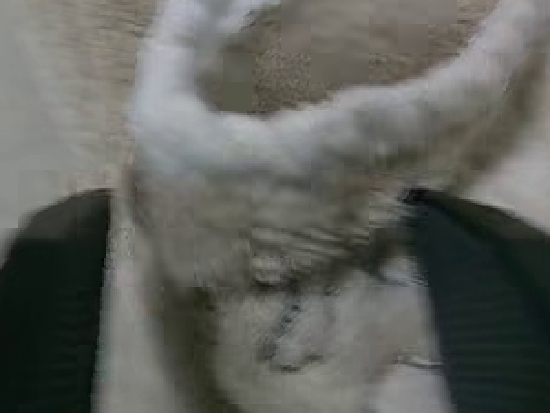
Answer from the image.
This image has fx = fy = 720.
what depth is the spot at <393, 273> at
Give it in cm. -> It's 10.3 cm away.
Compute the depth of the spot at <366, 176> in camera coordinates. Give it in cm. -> It's 9.5 cm away.
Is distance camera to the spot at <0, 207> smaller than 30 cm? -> yes
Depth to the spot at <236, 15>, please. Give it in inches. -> The spot at <236, 15> sits about 3.9 in away.
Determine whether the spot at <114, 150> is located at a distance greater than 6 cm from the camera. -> yes
